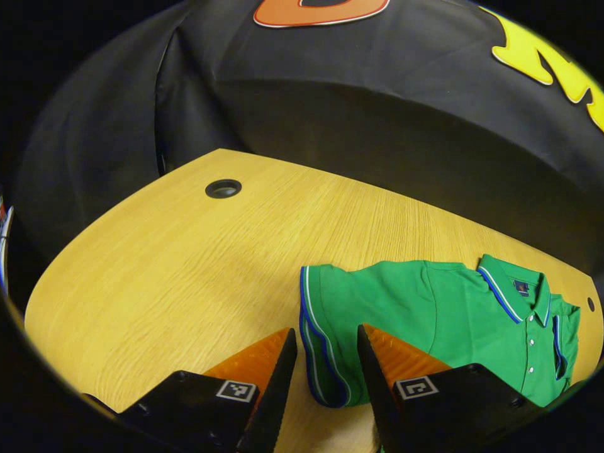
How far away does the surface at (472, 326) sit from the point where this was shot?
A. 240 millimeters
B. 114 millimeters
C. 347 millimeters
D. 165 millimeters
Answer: B. 114 millimeters
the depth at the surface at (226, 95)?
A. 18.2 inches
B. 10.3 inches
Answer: B. 10.3 inches
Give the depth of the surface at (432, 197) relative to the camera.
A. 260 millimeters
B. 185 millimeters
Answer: A. 260 millimeters
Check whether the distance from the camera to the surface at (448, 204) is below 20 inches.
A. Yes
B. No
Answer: A. Yes
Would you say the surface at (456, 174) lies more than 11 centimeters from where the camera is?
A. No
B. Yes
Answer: B. Yes
